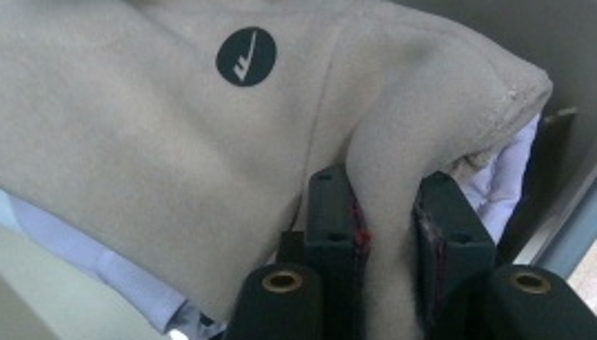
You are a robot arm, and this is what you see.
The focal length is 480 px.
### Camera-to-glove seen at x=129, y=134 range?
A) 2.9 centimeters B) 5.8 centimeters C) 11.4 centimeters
C

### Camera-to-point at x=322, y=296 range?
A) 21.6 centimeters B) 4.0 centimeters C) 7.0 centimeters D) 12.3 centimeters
C

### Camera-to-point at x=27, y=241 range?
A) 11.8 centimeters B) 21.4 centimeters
B

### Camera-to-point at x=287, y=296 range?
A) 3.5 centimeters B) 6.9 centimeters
B

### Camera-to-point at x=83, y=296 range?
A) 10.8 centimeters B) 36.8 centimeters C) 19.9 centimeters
C

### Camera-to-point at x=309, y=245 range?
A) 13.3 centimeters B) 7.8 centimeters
B

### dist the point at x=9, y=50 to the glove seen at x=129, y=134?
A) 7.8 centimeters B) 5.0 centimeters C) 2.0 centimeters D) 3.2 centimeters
D

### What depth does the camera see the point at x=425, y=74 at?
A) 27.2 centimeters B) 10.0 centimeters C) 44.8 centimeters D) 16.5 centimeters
B

